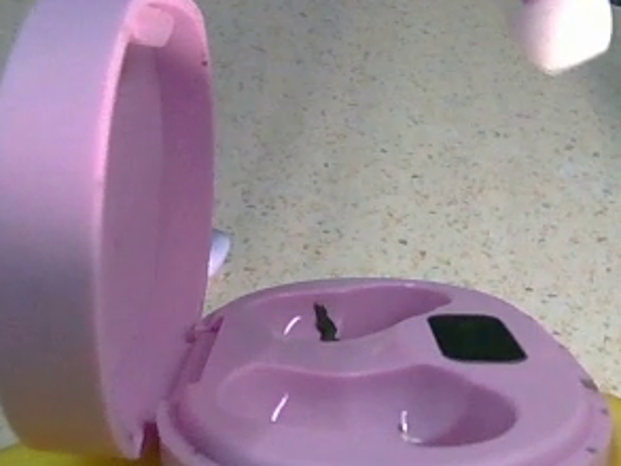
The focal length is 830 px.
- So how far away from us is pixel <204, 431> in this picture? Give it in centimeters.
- 6.4 centimeters
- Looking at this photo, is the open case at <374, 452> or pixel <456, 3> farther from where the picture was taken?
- pixel <456, 3>
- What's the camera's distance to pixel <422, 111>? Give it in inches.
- 17.6 inches
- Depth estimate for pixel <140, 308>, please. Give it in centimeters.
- 7.8 centimeters
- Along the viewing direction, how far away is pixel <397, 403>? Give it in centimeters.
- 7.4 centimeters
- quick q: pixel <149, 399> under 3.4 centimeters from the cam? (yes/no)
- no
